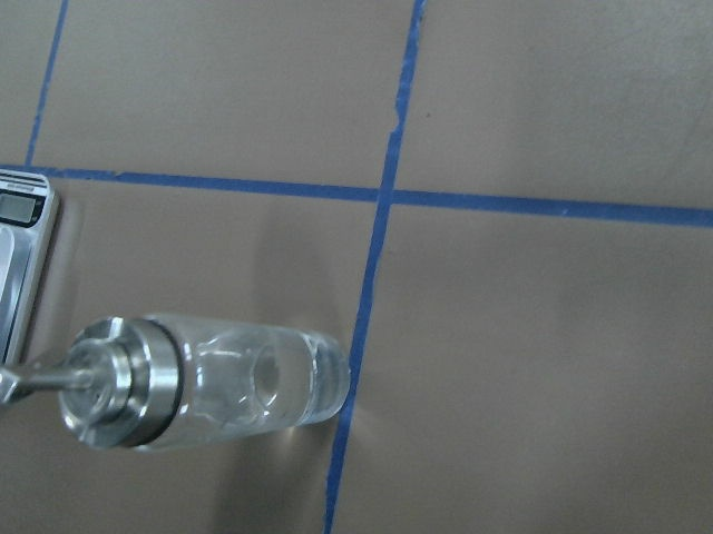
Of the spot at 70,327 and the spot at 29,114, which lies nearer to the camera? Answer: The closer one is the spot at 70,327.
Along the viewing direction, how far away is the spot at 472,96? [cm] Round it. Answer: Roughly 34 centimetres.
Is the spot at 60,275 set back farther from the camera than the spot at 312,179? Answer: yes
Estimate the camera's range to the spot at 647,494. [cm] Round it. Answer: 26 centimetres or so.
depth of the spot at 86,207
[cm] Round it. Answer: 47 centimetres or so.
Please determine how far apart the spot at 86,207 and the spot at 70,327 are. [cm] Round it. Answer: It comes to 11 centimetres.
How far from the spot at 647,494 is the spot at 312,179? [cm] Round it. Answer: Estimated: 28 centimetres.
